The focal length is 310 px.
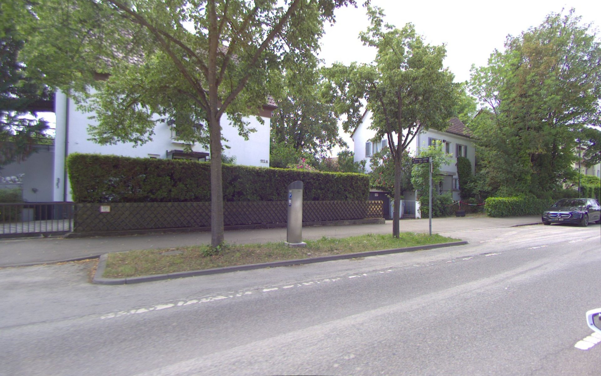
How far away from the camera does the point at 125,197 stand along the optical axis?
1013 cm

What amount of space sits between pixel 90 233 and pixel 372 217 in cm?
1120

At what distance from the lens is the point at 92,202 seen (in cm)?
909

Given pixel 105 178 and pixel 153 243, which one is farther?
pixel 105 178

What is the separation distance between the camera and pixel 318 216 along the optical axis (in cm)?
1318

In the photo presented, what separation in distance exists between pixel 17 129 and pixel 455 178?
30239 mm

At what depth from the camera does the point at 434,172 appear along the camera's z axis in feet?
83.8

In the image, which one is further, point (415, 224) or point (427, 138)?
point (427, 138)

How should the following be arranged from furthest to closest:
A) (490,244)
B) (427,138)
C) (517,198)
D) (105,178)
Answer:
1. (427,138)
2. (517,198)
3. (105,178)
4. (490,244)

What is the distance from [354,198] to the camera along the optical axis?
1433 cm

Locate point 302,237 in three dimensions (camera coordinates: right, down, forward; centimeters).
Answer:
(0, 144, 973)

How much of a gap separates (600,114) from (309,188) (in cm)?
2541

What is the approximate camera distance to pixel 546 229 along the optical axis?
13877 mm

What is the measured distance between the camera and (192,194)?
11.1 metres

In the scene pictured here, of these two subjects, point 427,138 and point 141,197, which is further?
point 427,138

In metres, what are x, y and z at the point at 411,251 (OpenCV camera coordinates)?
(2.91, 1.57, 8.25)

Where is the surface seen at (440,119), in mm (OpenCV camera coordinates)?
(5121, -2521, 11430)

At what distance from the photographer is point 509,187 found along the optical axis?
22.7 metres

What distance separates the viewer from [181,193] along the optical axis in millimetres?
10381

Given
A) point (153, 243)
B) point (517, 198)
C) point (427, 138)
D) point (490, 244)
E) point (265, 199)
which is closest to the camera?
point (153, 243)

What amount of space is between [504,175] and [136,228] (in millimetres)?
24032

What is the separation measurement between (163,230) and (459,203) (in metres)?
21.8

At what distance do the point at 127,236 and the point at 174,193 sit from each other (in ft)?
6.33
